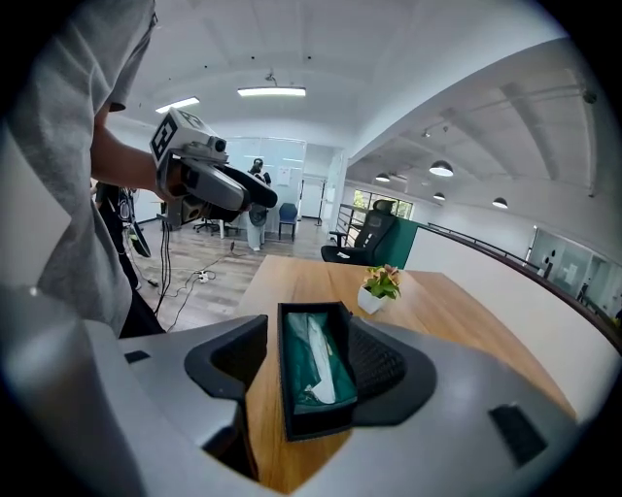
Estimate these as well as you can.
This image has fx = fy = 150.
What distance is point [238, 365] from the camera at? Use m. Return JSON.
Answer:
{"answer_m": 0.072}
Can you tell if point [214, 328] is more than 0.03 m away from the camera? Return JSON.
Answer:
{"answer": true}
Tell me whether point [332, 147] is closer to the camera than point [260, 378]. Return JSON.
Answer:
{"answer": false}
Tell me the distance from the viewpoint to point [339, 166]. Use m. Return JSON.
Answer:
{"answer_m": 3.405}
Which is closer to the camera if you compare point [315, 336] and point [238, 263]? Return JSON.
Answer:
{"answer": "point [315, 336]"}
